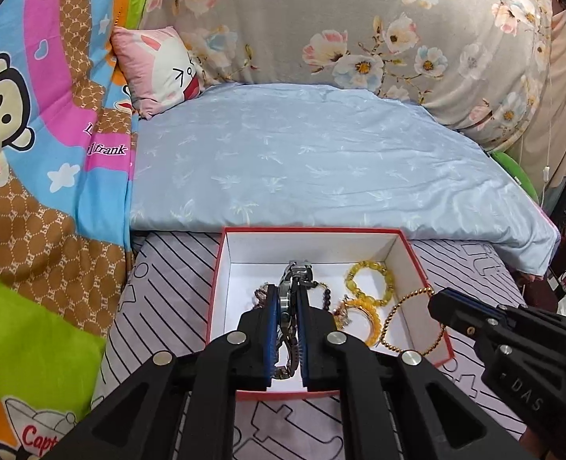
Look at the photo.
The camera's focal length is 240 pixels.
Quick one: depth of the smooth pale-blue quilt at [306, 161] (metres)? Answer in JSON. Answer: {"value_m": 0.461}
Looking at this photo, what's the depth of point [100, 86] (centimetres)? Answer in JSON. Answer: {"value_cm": 39.2}
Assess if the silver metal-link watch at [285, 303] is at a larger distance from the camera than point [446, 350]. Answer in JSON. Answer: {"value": false}
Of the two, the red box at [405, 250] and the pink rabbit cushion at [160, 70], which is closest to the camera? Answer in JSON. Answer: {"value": "red box"}
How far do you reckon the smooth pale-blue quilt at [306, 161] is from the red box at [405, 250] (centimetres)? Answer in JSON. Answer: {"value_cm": 26.4}
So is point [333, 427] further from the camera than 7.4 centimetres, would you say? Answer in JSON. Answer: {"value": true}
